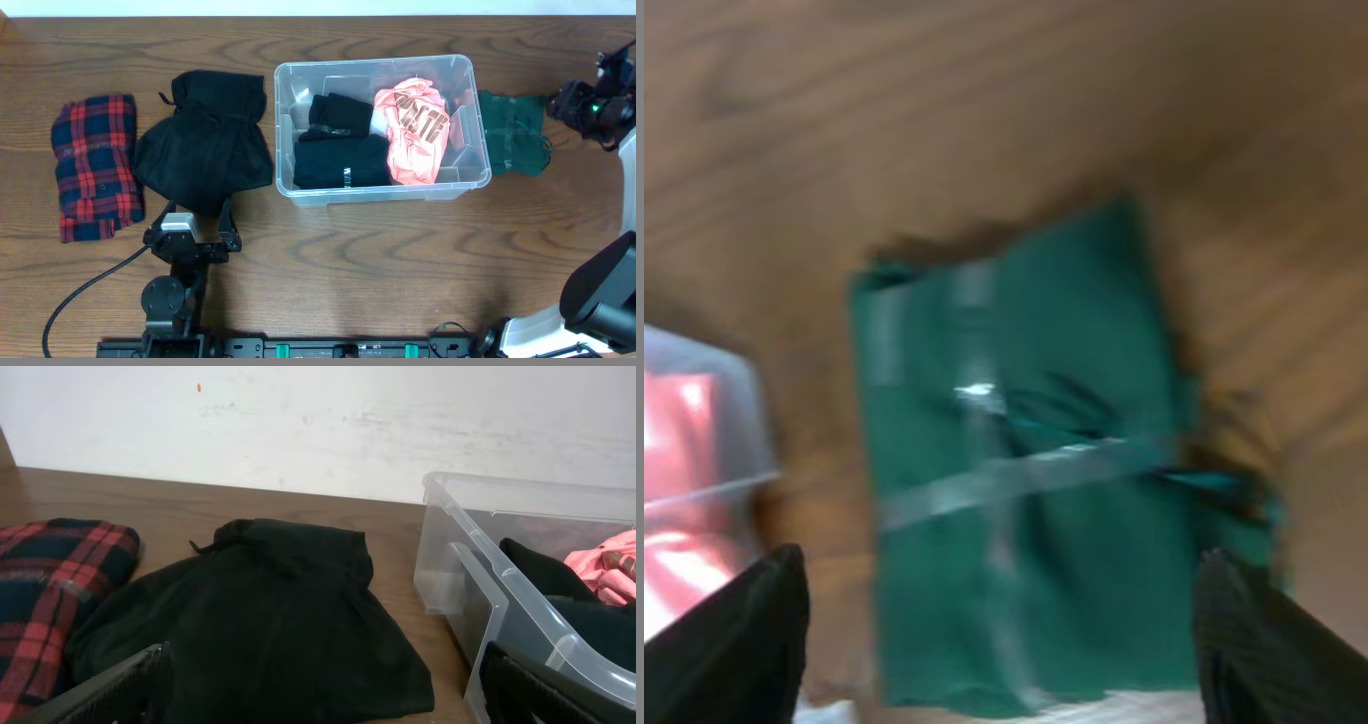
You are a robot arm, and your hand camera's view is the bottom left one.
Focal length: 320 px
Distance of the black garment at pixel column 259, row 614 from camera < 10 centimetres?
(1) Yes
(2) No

(2) No

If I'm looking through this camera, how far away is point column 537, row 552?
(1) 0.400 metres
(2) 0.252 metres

(1) 0.400 metres

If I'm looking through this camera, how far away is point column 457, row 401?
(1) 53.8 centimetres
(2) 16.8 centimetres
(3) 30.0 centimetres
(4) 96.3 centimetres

(1) 53.8 centimetres

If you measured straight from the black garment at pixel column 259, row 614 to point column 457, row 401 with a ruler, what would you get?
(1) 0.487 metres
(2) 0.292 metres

(1) 0.487 metres

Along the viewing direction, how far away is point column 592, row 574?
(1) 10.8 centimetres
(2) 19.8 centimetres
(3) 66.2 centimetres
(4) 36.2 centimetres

(4) 36.2 centimetres

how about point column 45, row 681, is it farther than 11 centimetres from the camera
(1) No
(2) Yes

(2) Yes

